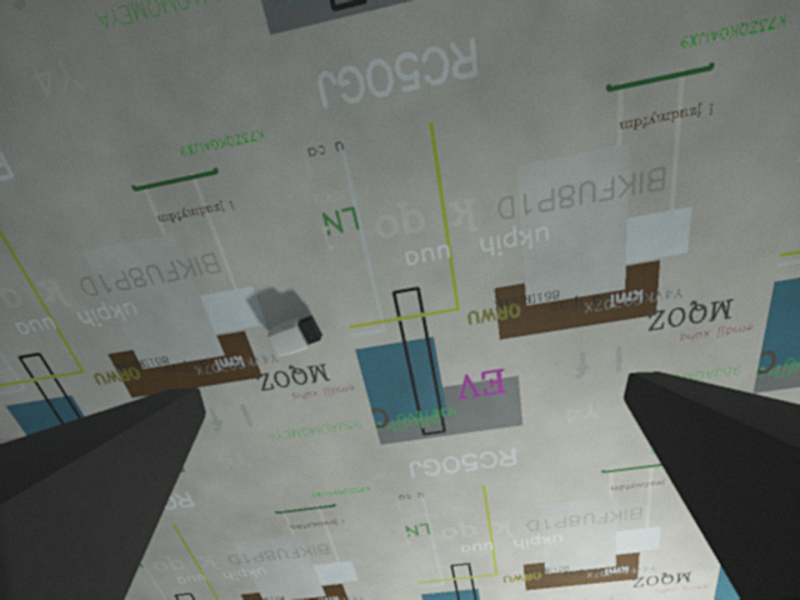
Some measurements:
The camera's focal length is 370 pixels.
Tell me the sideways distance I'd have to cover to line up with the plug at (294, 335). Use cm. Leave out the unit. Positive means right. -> -5.9
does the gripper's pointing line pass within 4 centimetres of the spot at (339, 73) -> No.
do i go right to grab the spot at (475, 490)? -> Yes.
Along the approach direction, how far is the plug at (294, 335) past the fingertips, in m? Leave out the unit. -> 0.105
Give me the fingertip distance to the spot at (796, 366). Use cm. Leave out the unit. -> 25.9
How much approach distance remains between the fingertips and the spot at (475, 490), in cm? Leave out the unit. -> 11.4
